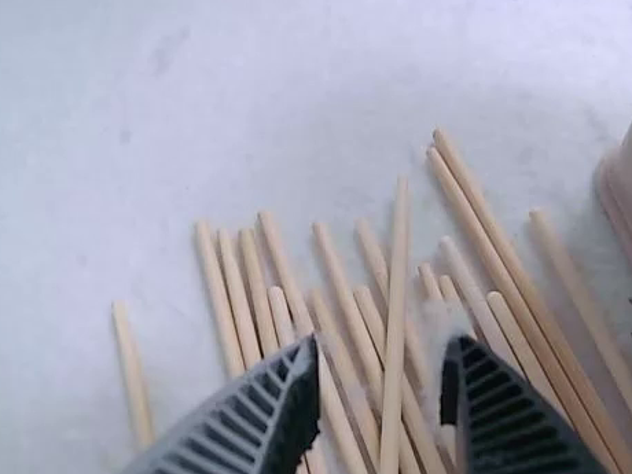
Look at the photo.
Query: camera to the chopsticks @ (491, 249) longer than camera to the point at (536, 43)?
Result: No.
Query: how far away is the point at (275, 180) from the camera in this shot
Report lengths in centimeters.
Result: Maybe 23.8cm.
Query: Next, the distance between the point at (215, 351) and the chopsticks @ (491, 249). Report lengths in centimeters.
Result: Close to 10.0cm.
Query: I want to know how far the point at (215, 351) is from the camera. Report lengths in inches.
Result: Estimated at 8.4in.
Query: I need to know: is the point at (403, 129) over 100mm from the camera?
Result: Yes.
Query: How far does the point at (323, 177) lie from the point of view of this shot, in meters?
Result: The point at (323, 177) sits about 0.234m away.
